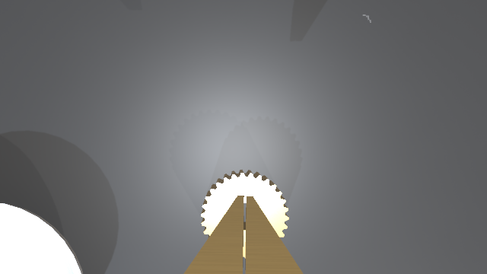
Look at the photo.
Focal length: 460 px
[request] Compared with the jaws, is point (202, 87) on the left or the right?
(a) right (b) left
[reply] b
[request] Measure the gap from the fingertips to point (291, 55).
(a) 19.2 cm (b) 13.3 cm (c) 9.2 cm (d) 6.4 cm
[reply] c
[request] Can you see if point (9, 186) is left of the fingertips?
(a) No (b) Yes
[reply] b
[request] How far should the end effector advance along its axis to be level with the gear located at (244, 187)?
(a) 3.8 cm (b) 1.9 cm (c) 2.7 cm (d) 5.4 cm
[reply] a
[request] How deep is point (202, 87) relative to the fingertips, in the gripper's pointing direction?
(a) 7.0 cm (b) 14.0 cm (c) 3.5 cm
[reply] a
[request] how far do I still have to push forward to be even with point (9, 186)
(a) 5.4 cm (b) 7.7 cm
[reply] a
